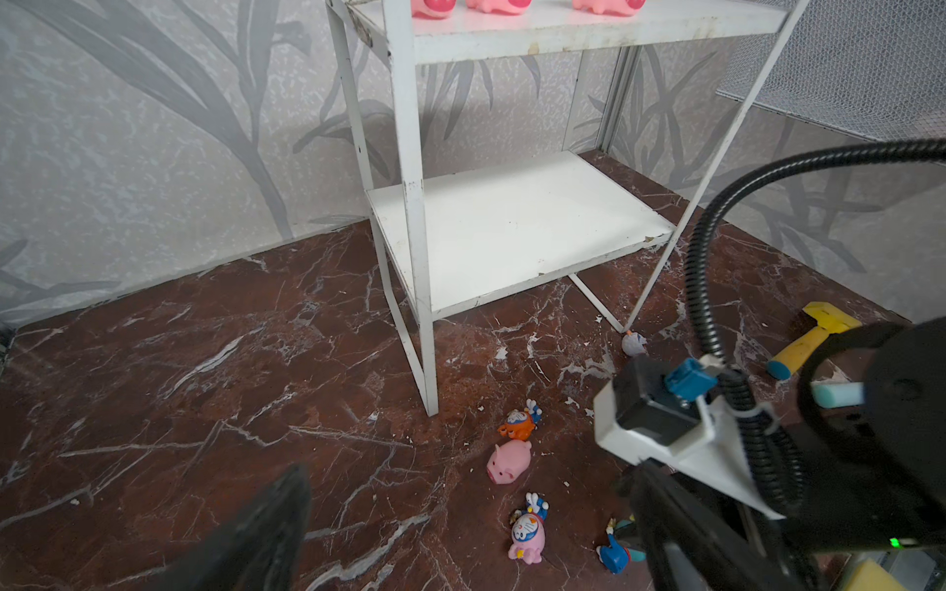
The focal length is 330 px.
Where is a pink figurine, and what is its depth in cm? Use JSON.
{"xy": [510, 458], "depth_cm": 32.9}
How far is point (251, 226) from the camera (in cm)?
57.2
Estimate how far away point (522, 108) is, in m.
0.732
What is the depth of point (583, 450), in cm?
36.3
